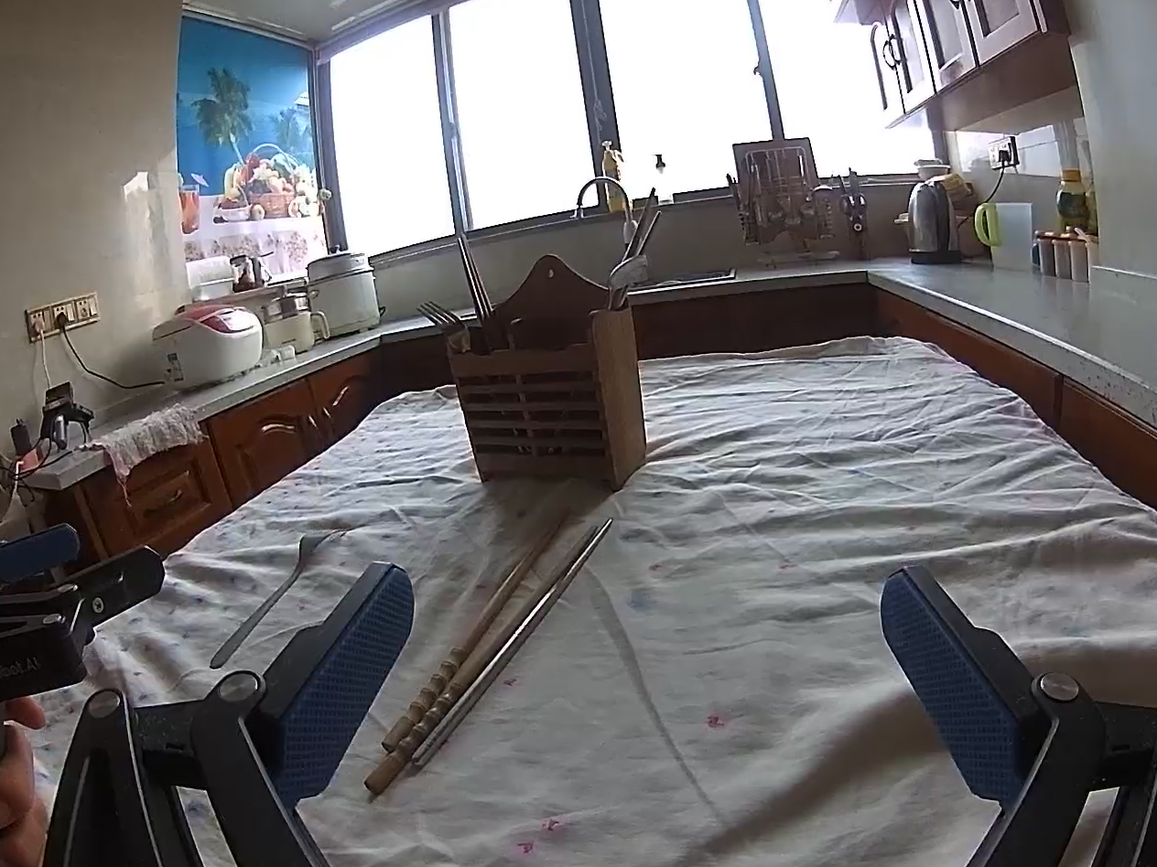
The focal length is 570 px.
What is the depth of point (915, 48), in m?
1.238
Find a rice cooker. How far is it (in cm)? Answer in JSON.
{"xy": [207, 343], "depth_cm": 115.6}
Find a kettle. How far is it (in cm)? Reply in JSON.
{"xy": [934, 223], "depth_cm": 130.2}
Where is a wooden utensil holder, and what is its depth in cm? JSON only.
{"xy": [542, 413], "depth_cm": 44.9}
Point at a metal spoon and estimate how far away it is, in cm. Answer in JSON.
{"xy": [313, 541], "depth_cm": 37.5}
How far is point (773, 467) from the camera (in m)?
0.430
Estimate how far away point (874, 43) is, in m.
1.567
